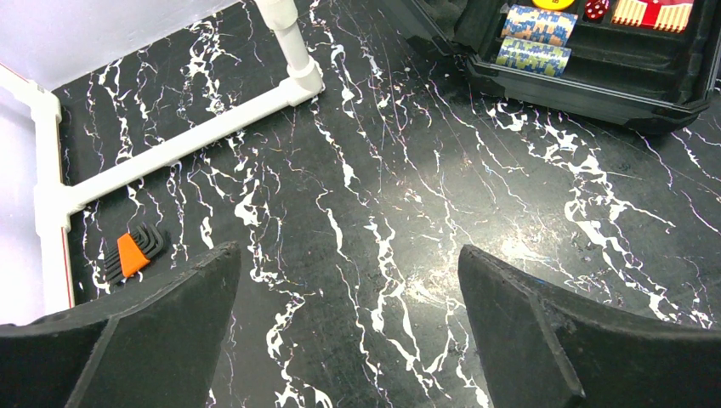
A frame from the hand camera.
How far in front of the tool tip does the case at [637, 81] sit along the gripper's pointing direction, ignoring sideways offset? Use inches. Digits only.

9.8

How far is the case at [637, 81] laterally from where the fingertips are? Use inches.

right 11.3

